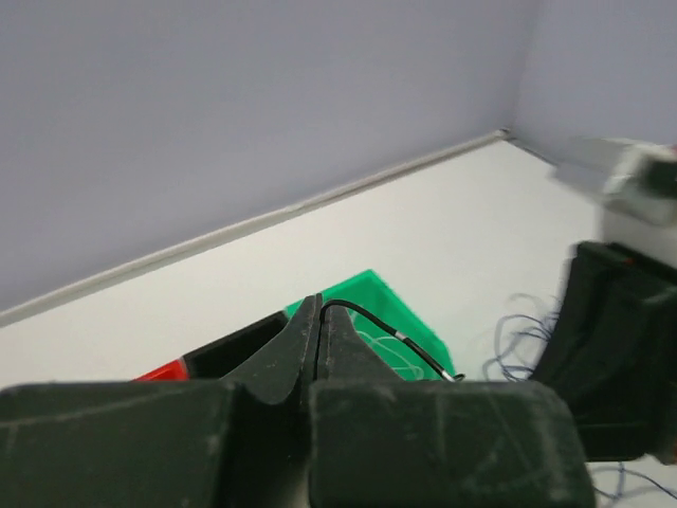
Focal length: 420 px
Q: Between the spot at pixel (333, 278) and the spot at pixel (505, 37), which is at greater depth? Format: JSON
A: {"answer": "spot at pixel (505, 37)"}
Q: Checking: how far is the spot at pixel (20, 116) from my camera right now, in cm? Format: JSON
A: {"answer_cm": 46.8}
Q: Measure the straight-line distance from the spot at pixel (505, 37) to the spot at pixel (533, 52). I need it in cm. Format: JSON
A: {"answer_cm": 10.3}
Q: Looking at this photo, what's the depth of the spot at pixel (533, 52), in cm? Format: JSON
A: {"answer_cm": 82.7}
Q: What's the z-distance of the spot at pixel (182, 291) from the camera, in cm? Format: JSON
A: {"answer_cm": 60.2}
